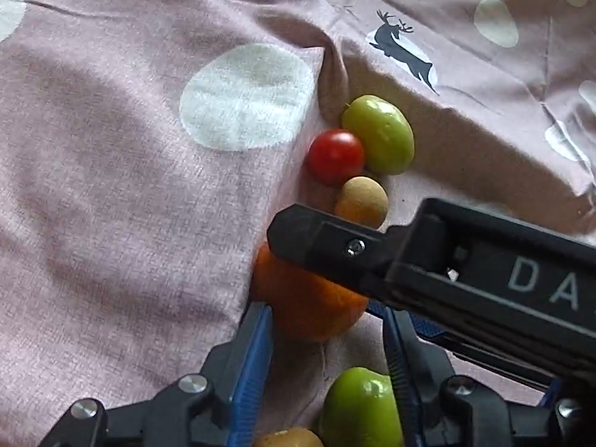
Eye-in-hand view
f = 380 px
| the smooth green fruit near <379, 124> real-world length | 2 inches |
| camera proximity the smooth green fruit near <379, 124> vs the pink dotted cloth | the pink dotted cloth |
